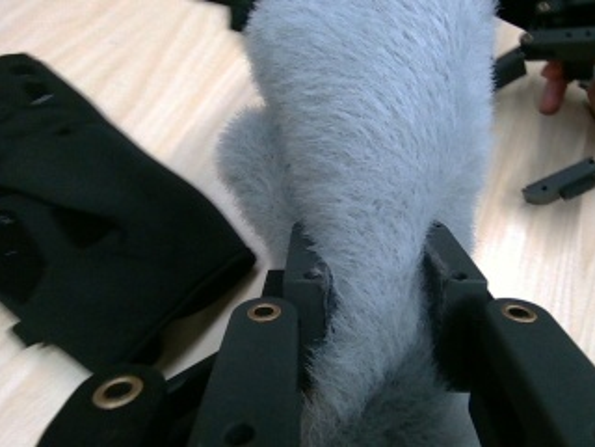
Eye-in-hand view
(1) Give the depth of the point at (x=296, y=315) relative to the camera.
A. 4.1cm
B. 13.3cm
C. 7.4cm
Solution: C
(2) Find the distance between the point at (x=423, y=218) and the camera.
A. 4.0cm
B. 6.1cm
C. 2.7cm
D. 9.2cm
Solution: D
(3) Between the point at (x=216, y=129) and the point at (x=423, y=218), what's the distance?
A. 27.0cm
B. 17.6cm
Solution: B
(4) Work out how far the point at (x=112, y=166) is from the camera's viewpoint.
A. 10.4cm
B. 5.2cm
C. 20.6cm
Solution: C
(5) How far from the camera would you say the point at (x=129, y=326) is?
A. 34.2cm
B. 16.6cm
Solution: B
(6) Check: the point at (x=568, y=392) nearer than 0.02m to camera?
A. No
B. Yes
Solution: A
